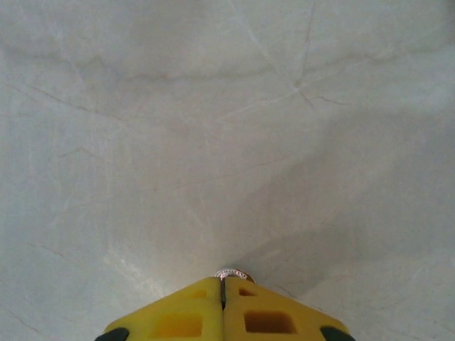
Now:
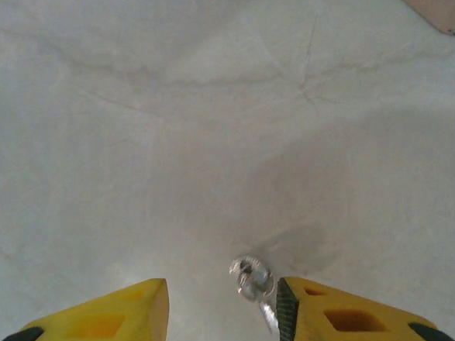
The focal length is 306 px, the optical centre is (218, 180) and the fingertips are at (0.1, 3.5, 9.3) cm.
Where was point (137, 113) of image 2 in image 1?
[92, 116]
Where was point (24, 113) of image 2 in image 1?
out of view
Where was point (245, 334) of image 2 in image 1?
out of view
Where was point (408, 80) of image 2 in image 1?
[434, 75]
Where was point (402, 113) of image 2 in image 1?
[425, 118]
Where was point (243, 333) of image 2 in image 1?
out of view
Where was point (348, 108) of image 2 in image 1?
[357, 110]
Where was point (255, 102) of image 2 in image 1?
[240, 103]
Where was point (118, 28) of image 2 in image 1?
[62, 4]
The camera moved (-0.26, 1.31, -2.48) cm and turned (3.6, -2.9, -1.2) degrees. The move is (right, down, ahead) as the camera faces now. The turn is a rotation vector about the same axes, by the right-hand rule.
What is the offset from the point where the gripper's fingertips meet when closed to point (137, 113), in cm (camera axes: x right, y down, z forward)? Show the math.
Same point in image 1: (92, 116)
Lens distortion: small
Without the rotation = (92, 116) rotated by (-3.6, 2.9, 1.2) degrees = (112, 134)
Shift in x = 112 − 137 = -25 px
Pixels from centre = 112 − 218 = -106 px
Depth = (focal length × move right − pixels from centre × move ahead) ÷ shift = (306 × (-0.26) − (-106) × (-2.48)) ÷ (-25) = (-79.56 − 262.88) ÷ (-25) = -342.44 ÷ (-25) = 13.7 cm
Right of the camera = (x − centre x) × depth ÷ focal length = (137 − 218) × 13.7 ÷ 306 = -3.6 cm
Down from the camera = (y − centre y) × depth ÷ focal length = (113 − 180) × 13.7 ÷ 306 = -3.0 cm
Offset = (right, down, depth) − fingertips = (-3.6, -3.0, 13.7) − (0.1, 3.5, 9.3) = (-3.7, -6.5, 4.4) cm
Is that point where the fingertips would close? no
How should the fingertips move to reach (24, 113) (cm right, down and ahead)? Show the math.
Same point in image 1: out of view, so can't triangulate
Estimated depth ≈ 15.4 cm
Right of the camera = (x − centre x) × depth ÷ focal length = (24 − 218) × 15.4 ÷ 306 = -9.8 cm
Down from the camera = (y − centre y) × depth ÷ focal length = (113 − 180) × 15.4 ÷ 306 = -3.4 cm
Offset = (right, down, depth) − fingertips = (-9.8, -3.4, 15.4) − (0.1, 3.5, 9.3) = (-9.9, -6.9, 6.1) cm
Is that point where the fingertips would close? no
